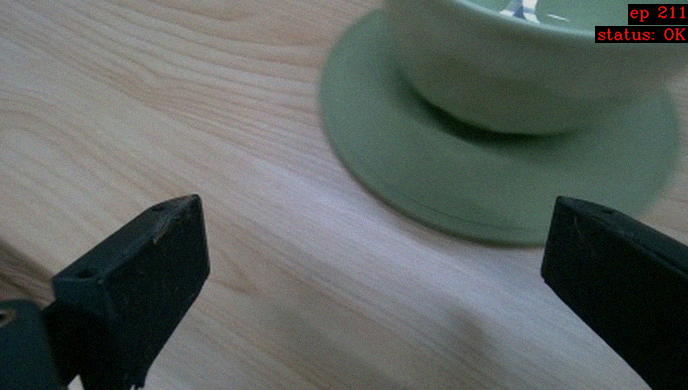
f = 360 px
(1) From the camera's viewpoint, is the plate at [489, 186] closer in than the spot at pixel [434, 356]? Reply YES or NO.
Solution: NO
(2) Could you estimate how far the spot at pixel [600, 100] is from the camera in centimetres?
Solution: 10.1 centimeters
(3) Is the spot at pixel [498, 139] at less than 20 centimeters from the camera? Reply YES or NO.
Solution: YES
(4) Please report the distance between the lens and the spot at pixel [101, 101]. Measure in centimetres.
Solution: 17.5 centimeters
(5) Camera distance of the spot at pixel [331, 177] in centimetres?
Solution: 14.7 centimeters
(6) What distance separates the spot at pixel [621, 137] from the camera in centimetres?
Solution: 14.8 centimeters
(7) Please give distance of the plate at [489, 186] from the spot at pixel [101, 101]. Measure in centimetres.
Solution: 18.6 centimeters
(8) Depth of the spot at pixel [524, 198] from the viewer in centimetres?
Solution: 13.4 centimeters
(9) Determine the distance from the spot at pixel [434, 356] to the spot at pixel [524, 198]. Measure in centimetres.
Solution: 6.8 centimeters
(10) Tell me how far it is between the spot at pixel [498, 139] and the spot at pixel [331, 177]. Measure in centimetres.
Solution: 7.1 centimeters
